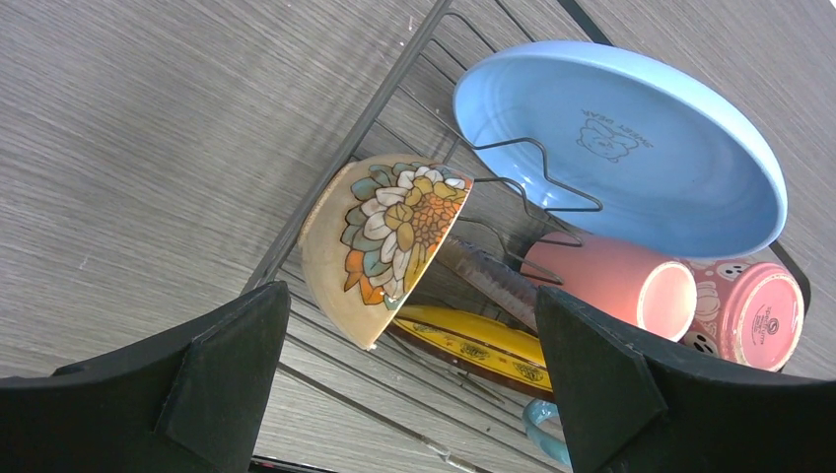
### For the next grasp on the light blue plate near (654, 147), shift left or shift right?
Right.

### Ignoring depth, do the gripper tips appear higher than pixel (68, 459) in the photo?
Yes.

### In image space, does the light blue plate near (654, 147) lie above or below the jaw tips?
Above.

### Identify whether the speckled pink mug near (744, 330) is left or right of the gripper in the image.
Right.

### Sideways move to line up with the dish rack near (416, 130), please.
Right: 0.3 cm.

